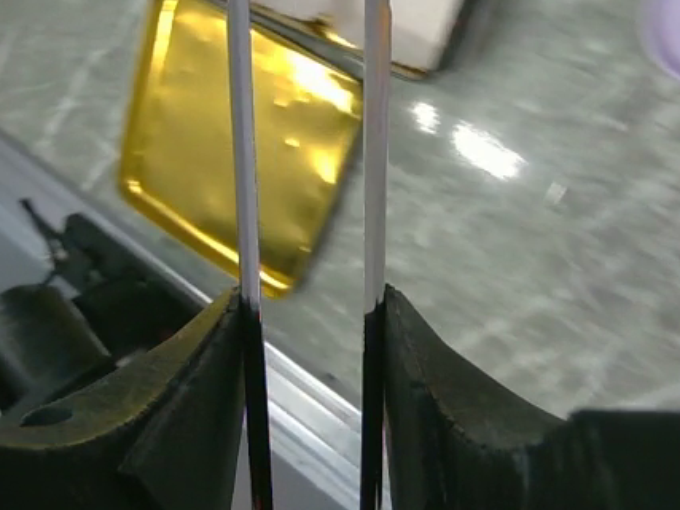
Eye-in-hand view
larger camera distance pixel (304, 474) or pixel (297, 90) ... pixel (304, 474)
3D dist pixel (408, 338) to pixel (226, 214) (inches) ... 14.7
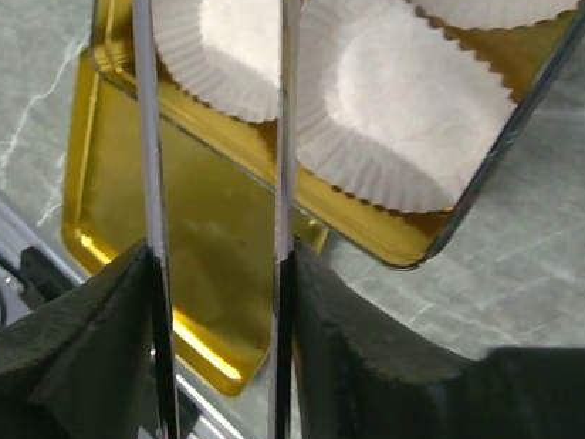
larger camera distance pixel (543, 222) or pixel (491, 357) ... pixel (543, 222)
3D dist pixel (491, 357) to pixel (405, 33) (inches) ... 7.5
